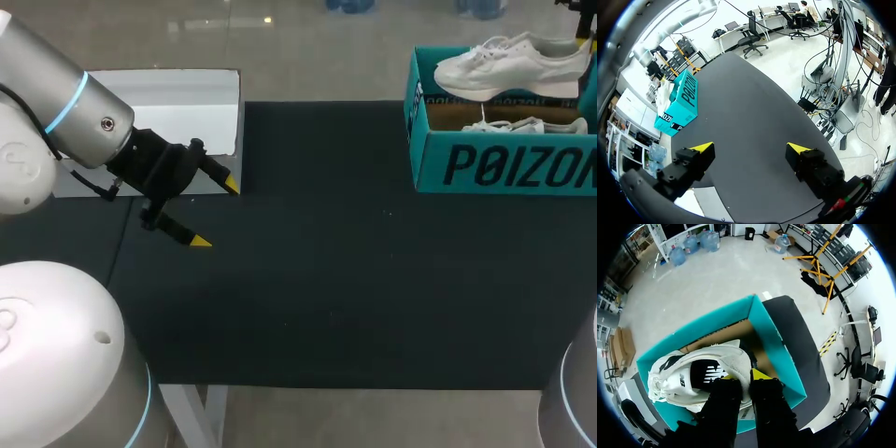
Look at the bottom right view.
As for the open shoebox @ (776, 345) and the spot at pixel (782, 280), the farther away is the spot at pixel (782, 280).
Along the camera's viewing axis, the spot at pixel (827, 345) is 1.25 metres out.
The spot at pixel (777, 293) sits 1.29 metres from the camera.
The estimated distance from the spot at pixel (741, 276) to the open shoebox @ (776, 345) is 1.37 metres.
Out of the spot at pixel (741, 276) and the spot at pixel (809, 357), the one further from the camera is the spot at pixel (741, 276).
